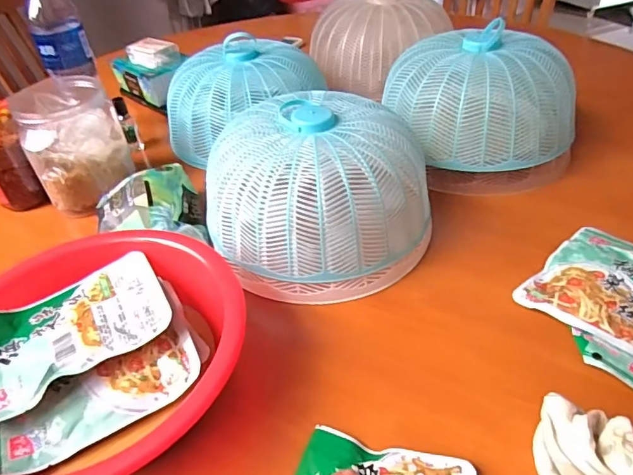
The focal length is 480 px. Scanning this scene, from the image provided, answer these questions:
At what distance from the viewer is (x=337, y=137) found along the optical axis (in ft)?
1.48

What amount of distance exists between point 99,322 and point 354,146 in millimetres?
261

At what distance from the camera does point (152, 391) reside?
353 millimetres

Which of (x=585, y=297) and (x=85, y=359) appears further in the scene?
(x=585, y=297)

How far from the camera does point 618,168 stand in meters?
0.56

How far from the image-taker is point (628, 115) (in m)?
0.61

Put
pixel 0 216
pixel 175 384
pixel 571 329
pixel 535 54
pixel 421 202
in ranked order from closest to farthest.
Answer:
pixel 175 384 < pixel 571 329 < pixel 421 202 < pixel 535 54 < pixel 0 216

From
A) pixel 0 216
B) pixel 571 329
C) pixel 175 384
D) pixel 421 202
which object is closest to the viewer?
pixel 175 384

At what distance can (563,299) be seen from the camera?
42.3cm

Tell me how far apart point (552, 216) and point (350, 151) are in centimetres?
26.0

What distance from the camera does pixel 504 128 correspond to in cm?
52.8

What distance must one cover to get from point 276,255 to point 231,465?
17.6cm

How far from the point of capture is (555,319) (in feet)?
1.36

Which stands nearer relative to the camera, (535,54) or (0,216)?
(535,54)

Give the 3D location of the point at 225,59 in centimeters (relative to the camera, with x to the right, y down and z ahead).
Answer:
(-12.1, -23.6, 64.4)

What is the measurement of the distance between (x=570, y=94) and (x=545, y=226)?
0.15m

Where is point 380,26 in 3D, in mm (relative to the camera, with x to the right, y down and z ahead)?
(94, -309, 709)

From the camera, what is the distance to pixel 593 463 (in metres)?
0.28

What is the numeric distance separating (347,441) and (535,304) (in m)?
0.21

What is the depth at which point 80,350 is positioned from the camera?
1.169 ft

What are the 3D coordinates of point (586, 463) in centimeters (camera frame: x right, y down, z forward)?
(15.8, 13.2, 28.2)

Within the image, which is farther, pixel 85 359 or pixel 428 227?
pixel 428 227

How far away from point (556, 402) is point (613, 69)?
0.64 metres
